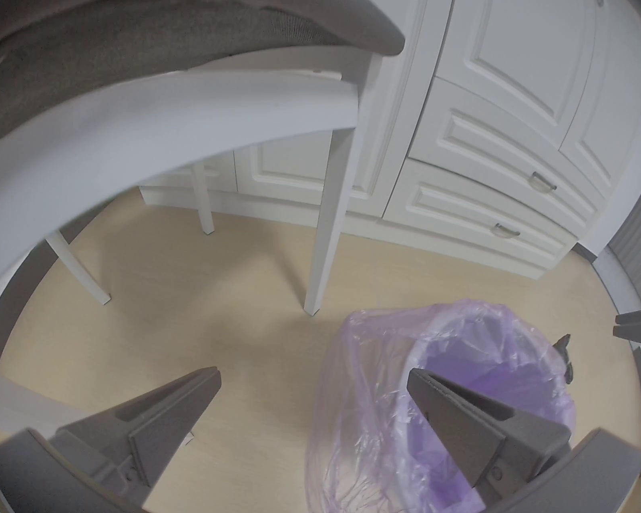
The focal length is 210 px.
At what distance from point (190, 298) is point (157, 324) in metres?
0.089

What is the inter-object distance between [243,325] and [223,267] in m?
0.166

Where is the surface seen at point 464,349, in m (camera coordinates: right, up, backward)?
(0.158, -0.098, -0.186)

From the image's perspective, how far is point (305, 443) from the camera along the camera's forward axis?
9.83 inches

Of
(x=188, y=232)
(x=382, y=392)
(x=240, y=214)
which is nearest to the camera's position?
(x=382, y=392)

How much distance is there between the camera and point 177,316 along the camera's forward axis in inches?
14.15

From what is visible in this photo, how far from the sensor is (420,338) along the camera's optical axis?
0.155 metres

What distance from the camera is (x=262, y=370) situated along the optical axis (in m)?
0.322

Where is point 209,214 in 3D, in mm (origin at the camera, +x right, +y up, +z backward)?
(-295, 116, -508)

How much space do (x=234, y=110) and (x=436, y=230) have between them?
612mm

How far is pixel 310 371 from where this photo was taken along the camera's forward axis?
33.5 centimetres

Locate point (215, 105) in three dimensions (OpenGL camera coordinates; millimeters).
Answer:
(-41, 61, -67)

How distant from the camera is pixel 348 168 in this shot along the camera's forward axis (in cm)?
20.6

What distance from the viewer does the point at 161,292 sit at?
1.275 ft

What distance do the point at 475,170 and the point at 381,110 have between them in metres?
0.266

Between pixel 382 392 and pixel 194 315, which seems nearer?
pixel 382 392

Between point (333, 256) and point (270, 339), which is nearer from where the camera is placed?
point (333, 256)

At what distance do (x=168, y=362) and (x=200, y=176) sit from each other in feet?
1.329

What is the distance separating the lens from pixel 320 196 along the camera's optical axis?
0.533 m

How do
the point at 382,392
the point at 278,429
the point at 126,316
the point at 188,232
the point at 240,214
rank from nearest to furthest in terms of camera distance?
the point at 382,392
the point at 278,429
the point at 126,316
the point at 188,232
the point at 240,214

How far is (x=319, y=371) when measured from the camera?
33.8 centimetres

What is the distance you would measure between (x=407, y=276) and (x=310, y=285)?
312mm

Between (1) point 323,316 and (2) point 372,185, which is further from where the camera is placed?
(2) point 372,185
